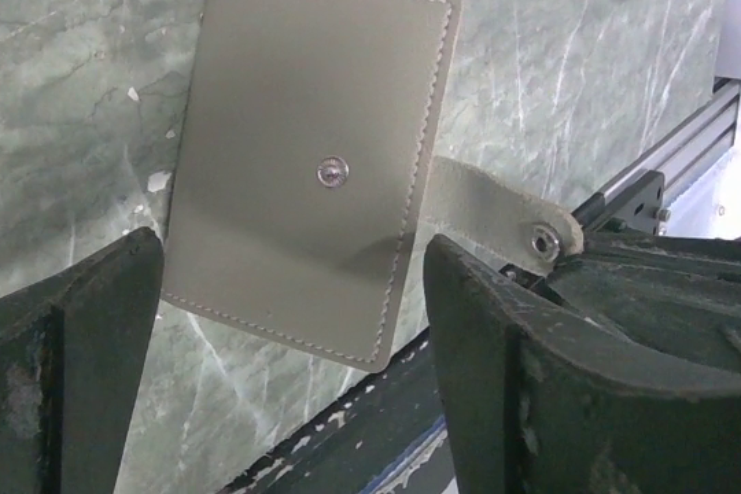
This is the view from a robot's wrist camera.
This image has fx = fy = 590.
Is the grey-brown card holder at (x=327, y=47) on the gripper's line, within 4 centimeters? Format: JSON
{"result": true}
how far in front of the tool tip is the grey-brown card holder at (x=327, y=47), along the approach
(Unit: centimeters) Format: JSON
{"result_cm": 4.9}
